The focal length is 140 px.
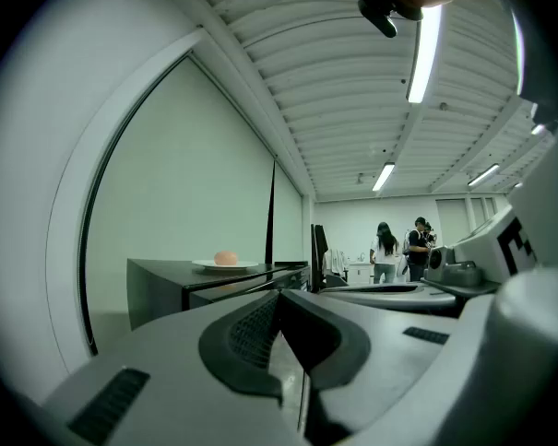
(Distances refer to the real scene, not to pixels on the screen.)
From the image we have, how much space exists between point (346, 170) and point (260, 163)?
2.21 metres

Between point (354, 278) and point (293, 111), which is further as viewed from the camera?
point (354, 278)

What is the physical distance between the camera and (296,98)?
4.553ft

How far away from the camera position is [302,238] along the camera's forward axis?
3231 mm

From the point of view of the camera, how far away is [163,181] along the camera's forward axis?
61.8cm

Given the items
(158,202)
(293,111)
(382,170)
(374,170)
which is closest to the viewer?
(158,202)

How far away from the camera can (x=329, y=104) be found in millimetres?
1431

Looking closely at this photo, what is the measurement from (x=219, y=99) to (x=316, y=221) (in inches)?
154.63

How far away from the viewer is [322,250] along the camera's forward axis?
3417mm

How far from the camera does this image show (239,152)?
1.28 metres

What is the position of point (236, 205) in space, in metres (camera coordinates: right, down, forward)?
(-0.386, -0.156, 1.232)

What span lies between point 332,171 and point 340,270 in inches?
88.52

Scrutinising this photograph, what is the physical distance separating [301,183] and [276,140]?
1415mm

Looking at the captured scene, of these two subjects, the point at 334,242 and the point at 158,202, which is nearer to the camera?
the point at 158,202

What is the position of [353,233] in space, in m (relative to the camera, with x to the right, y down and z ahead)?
(2.214, 0.317, 3.839)

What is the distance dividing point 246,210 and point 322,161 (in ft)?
7.01

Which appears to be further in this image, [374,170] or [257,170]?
[374,170]

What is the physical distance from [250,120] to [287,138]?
733mm

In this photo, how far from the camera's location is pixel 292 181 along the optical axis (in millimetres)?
2936

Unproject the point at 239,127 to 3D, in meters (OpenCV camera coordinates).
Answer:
(-0.418, -1.008, 1.270)

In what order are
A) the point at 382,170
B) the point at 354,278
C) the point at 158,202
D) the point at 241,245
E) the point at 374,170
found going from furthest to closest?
the point at 354,278 → the point at 374,170 → the point at 382,170 → the point at 241,245 → the point at 158,202

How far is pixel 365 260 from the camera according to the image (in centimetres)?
354.4

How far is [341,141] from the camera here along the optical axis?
6.803 ft
